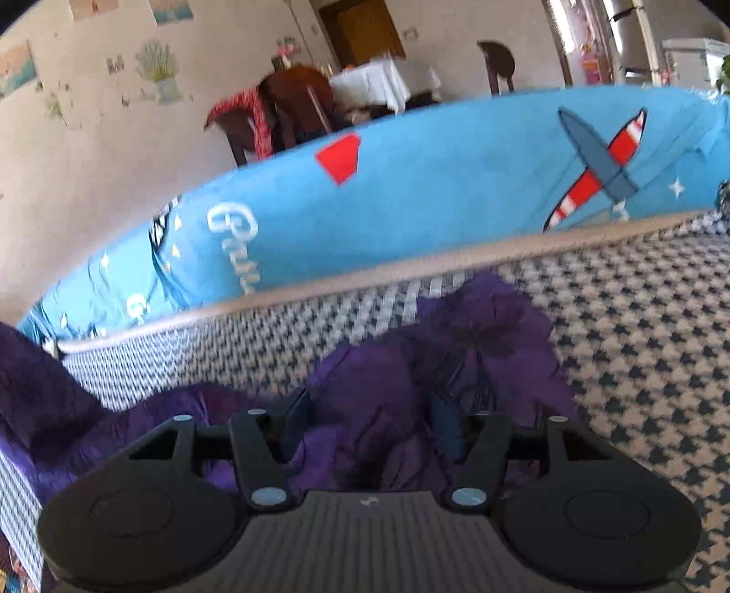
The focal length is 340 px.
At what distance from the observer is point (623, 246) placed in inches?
11.36

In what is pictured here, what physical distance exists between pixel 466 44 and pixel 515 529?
4.11m

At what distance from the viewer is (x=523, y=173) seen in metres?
0.32

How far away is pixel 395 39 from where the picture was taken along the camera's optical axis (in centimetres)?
299.0

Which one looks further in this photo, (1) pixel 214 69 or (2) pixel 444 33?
(2) pixel 444 33

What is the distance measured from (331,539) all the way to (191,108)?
7.079ft

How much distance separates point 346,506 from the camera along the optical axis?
5.4 cm

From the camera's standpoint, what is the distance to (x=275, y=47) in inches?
76.83

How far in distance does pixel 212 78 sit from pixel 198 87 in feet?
0.47

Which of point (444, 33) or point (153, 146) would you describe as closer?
point (153, 146)

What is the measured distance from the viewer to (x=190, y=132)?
59.89 inches

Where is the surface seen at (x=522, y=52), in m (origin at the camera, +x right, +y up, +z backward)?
(1.627, 2.784, -2.480)

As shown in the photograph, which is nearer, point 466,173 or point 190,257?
point 466,173

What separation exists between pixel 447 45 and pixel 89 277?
12.923 ft

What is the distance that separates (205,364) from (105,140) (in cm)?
158.0

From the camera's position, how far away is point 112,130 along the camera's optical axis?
1.12 meters

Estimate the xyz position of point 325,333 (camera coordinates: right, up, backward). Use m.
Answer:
(-0.043, -0.017, -0.348)

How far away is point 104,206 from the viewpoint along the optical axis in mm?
1171

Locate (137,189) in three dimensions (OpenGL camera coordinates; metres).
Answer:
(-1.133, 0.628, -1.310)

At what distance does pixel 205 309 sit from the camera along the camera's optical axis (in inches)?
18.99

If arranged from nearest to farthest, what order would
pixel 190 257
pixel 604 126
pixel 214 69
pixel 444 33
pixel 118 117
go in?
pixel 604 126 < pixel 190 257 < pixel 118 117 < pixel 214 69 < pixel 444 33

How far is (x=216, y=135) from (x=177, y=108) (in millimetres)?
315

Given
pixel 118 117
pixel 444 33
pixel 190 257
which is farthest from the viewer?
pixel 444 33
